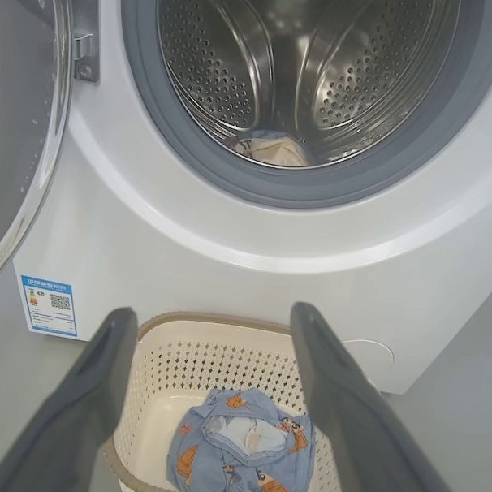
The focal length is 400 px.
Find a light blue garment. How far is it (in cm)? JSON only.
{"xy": [241, 455], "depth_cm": 46.3}
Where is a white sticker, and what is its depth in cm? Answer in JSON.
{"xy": [46, 293], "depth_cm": 51.0}
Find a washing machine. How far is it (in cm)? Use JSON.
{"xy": [212, 206], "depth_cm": 44.4}
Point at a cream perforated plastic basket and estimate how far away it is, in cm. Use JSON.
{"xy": [201, 352], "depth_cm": 53.2}
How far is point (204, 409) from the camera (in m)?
0.53
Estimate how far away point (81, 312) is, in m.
0.53
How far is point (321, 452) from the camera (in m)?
0.51
